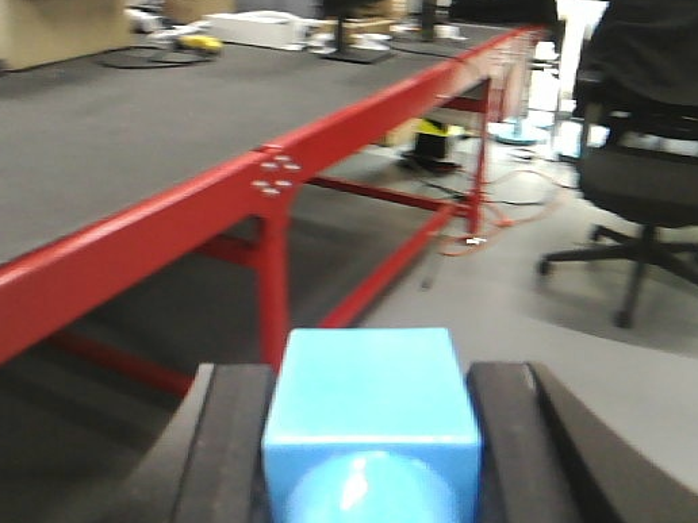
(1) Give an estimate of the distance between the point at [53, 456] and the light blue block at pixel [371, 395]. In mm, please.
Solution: It's about 1755 millimetres.
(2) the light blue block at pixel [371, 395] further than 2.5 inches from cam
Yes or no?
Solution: Yes
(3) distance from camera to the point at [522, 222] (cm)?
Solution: 270 centimetres, roughly.
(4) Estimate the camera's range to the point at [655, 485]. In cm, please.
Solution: 8 centimetres.
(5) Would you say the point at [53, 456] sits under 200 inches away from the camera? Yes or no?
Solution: Yes
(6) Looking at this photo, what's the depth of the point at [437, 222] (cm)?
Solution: About 249 centimetres.
